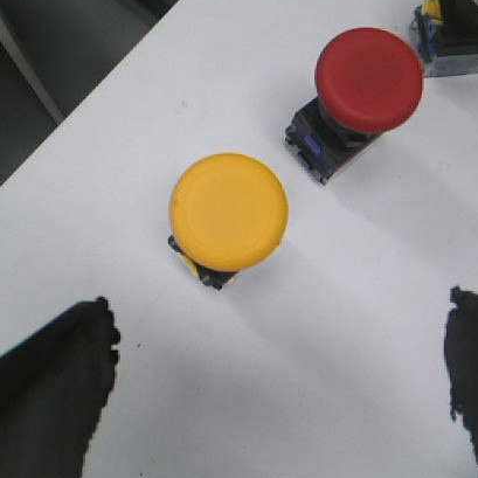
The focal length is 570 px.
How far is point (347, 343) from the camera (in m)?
0.252
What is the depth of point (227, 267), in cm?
18.1
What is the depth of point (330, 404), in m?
0.246
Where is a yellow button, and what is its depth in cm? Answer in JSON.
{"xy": [228, 202], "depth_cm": 18.3}
